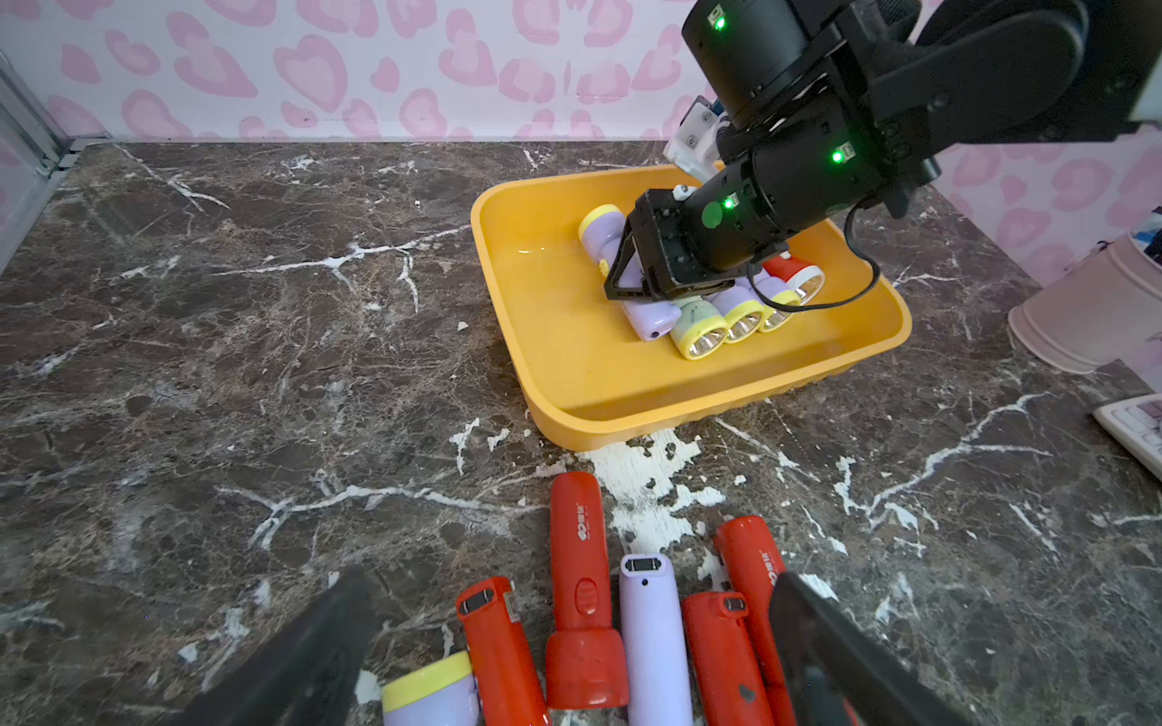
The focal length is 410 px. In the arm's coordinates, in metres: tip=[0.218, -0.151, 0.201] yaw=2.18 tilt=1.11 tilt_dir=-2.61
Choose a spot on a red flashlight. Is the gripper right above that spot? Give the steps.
Red flashlight: pixel (506, 682)
Going straight down, the gripper lands at: (523, 641)
Gap right in the picture ~ -0.008 m
Gap up in the picture ~ -0.017 m
Picture right, in the arm's axes = (cos(yaw), sin(yaw)) = (cos(2.18), sin(2.18)) = (-0.572, 0.820)
Picture up, in the arm's axes = (-sin(yaw), cos(yaw)) = (-0.820, -0.572)
Move = gap right * picture right + gap up * picture up = -0.008 * (-0.572, 0.820) + (-0.017) * (-0.820, -0.572) = (0.019, 0.003) m
Target = tip + move = (0.218, -0.151) + (0.019, 0.003) = (0.237, -0.148) m
Length of the move = sqrt(0.019**2 + 0.003**2) = 0.019 m
Lined up (within 0.02 m)? 0.019 < 0.02, so yes
